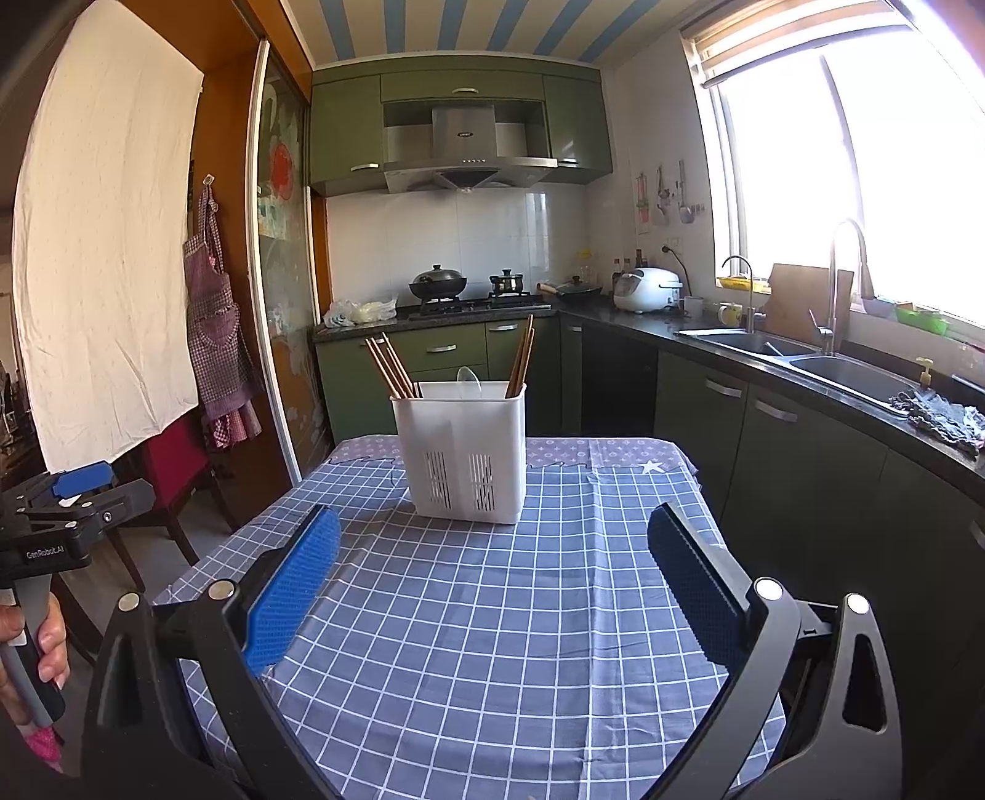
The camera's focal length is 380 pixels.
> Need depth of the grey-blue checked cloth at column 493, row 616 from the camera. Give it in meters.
0.304
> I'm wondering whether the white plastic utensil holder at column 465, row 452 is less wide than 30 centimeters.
Yes
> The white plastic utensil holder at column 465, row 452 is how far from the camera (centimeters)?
40.7
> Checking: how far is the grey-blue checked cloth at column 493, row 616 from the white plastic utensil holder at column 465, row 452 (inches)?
6.9
